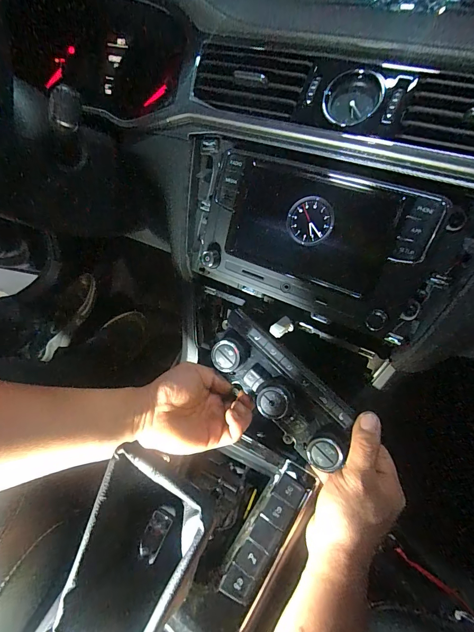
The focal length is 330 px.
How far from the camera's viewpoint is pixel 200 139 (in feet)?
1.16

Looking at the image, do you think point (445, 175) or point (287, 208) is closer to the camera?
point (445, 175)

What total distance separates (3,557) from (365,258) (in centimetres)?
44.1

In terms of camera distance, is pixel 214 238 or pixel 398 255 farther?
pixel 214 238

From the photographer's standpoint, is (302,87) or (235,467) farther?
(235,467)

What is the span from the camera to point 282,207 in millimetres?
327

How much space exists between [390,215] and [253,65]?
196 millimetres

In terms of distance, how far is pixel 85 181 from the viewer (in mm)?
421

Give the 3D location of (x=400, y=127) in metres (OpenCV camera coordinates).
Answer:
(0.135, -0.155, 0.274)

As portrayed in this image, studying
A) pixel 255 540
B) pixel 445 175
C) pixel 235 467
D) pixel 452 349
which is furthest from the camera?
pixel 235 467

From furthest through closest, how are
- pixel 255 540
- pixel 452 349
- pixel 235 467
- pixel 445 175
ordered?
pixel 235 467 → pixel 255 540 → pixel 452 349 → pixel 445 175

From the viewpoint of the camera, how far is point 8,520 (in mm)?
336

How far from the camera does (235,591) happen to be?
0.32 meters

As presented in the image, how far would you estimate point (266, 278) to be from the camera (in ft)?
1.11

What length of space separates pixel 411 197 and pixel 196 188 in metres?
0.22

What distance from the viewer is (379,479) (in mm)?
321

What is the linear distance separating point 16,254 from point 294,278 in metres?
1.02

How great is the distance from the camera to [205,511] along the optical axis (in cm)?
40.0

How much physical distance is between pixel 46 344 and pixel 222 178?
0.66m

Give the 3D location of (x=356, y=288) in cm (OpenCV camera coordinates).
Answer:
(11.1, -2.6, 30.8)

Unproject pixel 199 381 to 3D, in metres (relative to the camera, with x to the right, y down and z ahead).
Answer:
(-0.042, 0.072, 0.367)

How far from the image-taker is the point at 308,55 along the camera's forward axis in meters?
0.30

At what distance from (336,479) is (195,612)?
0.609ft
